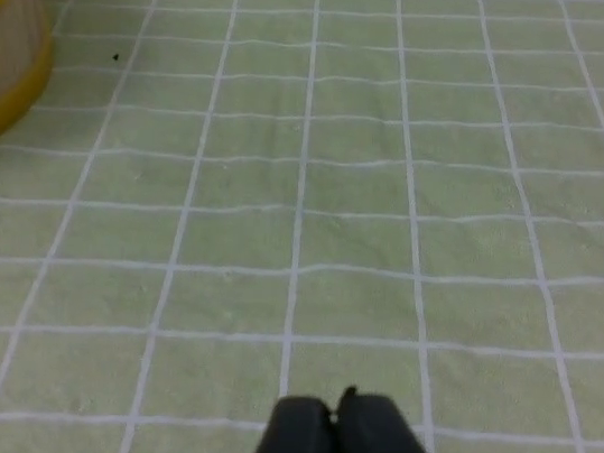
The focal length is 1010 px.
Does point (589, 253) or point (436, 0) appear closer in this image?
point (589, 253)

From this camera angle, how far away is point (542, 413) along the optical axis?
1.083ft

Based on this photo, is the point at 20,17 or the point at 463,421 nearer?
the point at 463,421

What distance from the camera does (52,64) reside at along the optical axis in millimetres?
517

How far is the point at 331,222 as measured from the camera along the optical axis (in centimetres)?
41.4

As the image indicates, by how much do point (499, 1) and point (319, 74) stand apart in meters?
0.148

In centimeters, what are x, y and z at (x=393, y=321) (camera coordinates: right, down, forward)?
(3.3, 3.4, 36.4)

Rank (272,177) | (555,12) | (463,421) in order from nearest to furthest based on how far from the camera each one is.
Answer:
(463,421) < (272,177) < (555,12)

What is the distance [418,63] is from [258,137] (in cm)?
11.7

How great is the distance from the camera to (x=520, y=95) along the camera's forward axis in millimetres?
514

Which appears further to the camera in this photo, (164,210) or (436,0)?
(436,0)

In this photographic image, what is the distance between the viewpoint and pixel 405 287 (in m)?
0.381

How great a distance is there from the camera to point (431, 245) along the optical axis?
0.404m

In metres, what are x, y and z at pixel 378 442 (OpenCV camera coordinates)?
(0.007, 0.020, 0.094)

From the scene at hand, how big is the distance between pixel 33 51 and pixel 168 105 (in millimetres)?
69

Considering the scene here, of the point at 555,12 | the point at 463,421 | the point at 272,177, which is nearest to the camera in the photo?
the point at 463,421

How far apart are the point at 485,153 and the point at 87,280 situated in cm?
19.5

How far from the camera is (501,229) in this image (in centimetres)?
41.4

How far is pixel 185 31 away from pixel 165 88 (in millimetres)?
65

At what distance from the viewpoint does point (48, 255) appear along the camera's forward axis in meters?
0.384

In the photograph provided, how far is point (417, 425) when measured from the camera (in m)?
0.323

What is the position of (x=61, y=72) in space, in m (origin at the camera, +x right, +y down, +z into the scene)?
(-0.122, -0.078, 0.510)

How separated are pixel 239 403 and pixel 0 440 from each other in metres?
0.074
